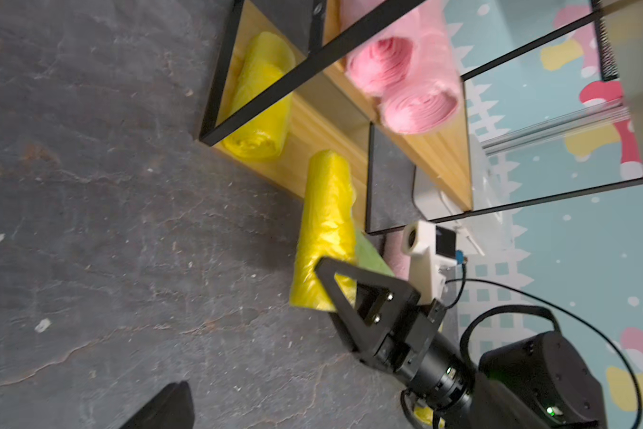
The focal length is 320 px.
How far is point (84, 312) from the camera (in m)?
0.229
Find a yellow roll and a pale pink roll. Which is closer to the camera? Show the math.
Yellow roll: pixel (327, 226), depth ≈ 27.9 cm
Pale pink roll: pixel (419, 104), depth ≈ 24.3 cm
Depths: 24.3 < 27.9
Answer: pale pink roll
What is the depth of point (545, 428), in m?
0.071
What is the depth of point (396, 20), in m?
0.174
